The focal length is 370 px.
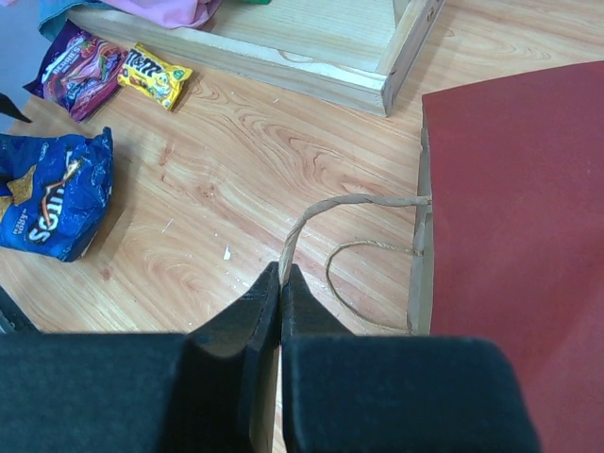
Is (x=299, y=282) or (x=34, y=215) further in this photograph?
(x=34, y=215)

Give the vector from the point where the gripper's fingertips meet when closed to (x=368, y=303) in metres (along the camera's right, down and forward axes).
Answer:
(0.072, 0.056, 0.201)

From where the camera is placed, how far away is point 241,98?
0.459 metres

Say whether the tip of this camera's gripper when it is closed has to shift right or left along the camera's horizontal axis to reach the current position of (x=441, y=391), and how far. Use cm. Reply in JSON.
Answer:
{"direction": "right", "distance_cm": 1.8}

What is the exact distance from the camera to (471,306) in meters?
0.175

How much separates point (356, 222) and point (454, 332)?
0.206 metres

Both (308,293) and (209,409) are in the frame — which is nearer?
(209,409)

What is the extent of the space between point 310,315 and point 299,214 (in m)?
0.308

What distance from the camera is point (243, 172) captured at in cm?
43.2

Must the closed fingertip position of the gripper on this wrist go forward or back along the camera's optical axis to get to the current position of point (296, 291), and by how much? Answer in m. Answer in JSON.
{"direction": "back", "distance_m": 0.040}

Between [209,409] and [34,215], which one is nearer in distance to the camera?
[209,409]

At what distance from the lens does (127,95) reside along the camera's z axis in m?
0.527

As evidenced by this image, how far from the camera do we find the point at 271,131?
17.03 inches

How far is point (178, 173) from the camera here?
0.463 metres

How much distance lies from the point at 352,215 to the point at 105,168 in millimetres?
310

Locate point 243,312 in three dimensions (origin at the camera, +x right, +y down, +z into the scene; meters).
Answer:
(-0.014, 0.022, 0.091)

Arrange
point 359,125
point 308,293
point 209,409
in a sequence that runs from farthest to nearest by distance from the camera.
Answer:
1. point 359,125
2. point 308,293
3. point 209,409

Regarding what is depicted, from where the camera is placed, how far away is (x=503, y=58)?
363mm

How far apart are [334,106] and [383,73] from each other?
0.260 feet

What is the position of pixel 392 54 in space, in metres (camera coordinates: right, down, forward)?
(0.088, -0.161, 0.347)

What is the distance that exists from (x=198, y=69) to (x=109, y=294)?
0.316m

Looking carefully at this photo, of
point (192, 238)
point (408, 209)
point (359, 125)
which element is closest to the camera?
point (408, 209)

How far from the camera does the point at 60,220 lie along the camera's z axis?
467mm

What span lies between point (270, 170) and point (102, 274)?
0.255 metres

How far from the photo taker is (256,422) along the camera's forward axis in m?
0.063

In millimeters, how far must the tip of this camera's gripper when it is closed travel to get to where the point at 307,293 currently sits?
42

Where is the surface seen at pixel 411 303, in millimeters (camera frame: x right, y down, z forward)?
(101, 72, 333)
